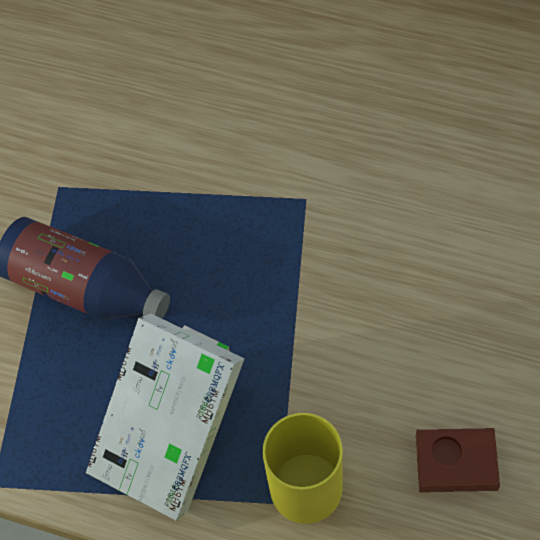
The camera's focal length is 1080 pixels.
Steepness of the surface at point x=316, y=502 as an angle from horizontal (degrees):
90
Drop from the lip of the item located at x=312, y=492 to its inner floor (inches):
4.1
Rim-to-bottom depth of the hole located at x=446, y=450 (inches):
0.3
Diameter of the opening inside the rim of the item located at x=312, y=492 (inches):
2.5
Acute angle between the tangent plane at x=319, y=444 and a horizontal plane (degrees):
90
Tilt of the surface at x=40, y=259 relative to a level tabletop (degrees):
23
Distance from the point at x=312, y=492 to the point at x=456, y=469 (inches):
6.2
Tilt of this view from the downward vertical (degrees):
29
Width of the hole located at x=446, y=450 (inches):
1.1
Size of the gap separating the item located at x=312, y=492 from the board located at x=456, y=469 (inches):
2.8
